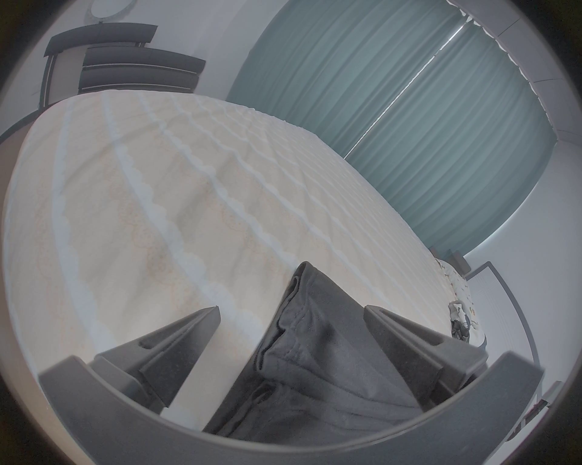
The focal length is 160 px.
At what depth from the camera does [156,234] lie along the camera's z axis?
0.095 meters

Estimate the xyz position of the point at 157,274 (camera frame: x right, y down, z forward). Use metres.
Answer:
(-0.087, 0.027, 0.082)

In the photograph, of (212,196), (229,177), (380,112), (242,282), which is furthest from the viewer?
(380,112)

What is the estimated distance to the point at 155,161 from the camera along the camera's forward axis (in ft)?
0.426

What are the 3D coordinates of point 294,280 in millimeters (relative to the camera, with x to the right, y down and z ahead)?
(3, 45, 144)

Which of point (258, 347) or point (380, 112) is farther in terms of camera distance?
point (380, 112)

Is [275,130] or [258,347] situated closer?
[258,347]

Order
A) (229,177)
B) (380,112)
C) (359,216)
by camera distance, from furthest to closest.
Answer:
(380,112)
(359,216)
(229,177)

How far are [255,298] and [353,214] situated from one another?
0.323m

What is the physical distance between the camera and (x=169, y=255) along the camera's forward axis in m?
0.095

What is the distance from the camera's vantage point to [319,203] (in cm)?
28.4

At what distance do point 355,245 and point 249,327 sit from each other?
22.5 centimetres

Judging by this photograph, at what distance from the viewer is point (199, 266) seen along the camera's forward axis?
4.13 inches

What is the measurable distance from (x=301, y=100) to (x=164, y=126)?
159.4cm

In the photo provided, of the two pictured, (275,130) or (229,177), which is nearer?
(229,177)

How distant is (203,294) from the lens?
0.095 metres

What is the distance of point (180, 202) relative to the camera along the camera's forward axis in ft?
0.403

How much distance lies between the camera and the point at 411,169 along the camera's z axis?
1.123 metres

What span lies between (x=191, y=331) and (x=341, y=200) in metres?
0.376

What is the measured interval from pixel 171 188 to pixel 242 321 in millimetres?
134

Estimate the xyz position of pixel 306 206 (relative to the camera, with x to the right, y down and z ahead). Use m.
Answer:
(0.025, -0.041, 0.247)

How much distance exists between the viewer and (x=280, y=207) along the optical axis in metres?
0.208

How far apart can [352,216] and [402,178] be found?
1295 mm
